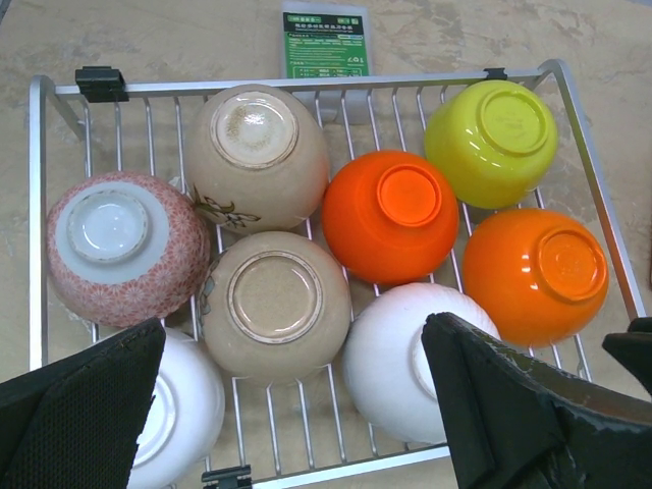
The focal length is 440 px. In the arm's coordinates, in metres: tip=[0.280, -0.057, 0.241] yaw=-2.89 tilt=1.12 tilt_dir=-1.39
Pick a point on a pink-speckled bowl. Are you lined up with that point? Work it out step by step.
Pink-speckled bowl: at (127, 231)
Where the gripper would land if it went straight down: (282, 346)
Gap right in the image ≈ -0.097 m
Gap up in the image ≈ 0.068 m
Image right, in the arm's axes = (cos(yaw), sin(yaw)) = (cos(-2.89), sin(-2.89)) = (-0.969, -0.249)
Image up, in the arm's axes = (-sin(yaw), cos(yaw)) = (0.249, -0.969)
Move = gap right · image right + gap up · image up = -0.097 · (-0.969, -0.249) + 0.068 · (0.249, -0.969) = (0.111, -0.042) m
New position = tip + move = (0.280, -0.057) + (0.111, -0.042) = (0.391, -0.099) m
Length of the move = √(0.111² + (-0.042)²) = 0.119 m
Lined up (within 0.02 m)? 0.119 ≥ 0.02, so no
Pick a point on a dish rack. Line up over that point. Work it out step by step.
Dish rack: at (46, 94)
Where the gripper would land if it went straight down: (282, 346)
Gap right in the image ≈ -0.170 m
Gap up in the image ≈ 0.174 m
Image right, in the arm's axes = (cos(yaw), sin(yaw)) = (cos(-2.89), sin(-2.89)) = (-0.969, -0.249)
Image up, in the arm's axes = (-sin(yaw), cos(yaw)) = (0.249, -0.969)
Move = gap right · image right + gap up · image up = -0.170 · (-0.969, -0.249) + 0.174 · (0.249, -0.969) = (0.208, -0.126) m
New position = tip + move = (0.280, -0.057) + (0.208, -0.126) = (0.488, -0.183) m
Length of the move = √(0.208² + (-0.126)²) = 0.243 m
Lined up before the move (within 0.02 m)? 0.243 ≥ 0.02, so no
